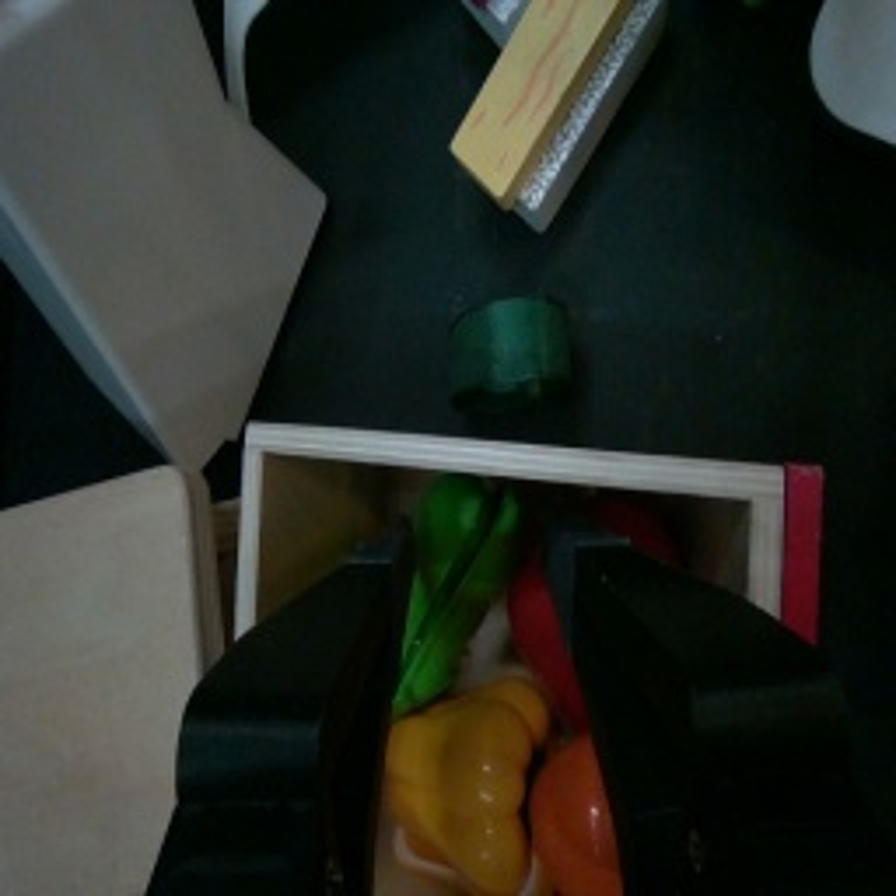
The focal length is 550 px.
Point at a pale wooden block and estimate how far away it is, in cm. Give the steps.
Pixel: (554, 47)
Edges: (499, 61), (567, 103)
Apparent size = √((567 - 499)² + (103 - 61)²) = 80 px
True size ≈ 2.5 cm
Depth = focal length · true size / apparent size = 550 · 2.5 / 80 = 17.2 cm
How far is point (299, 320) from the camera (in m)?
0.240
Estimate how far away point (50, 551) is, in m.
0.141
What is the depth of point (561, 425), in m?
0.208
